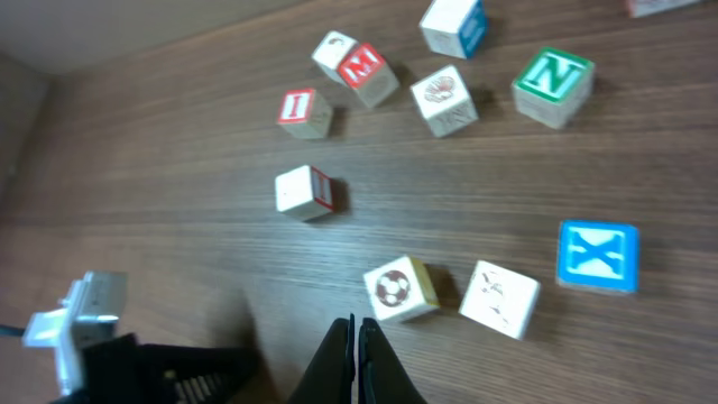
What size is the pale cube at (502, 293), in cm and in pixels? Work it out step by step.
True size ≈ 2.9 cm
Opposite edges: (490, 326), (511, 271)
Size in the image = √((511 − 490)² + (326 − 271)²) = 59 px
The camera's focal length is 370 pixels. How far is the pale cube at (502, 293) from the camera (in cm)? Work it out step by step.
Distance from the camera = focal length × true size / size in the image = 370 × 2.9 / 59 = 18.2 cm
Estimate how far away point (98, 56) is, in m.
0.556
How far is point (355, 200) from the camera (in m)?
0.273
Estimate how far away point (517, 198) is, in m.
0.219
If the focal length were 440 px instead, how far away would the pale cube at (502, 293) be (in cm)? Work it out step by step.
Distance from the camera = focal length × true size / size in the image = 440 × 2.9 / 59 = 21.6 cm
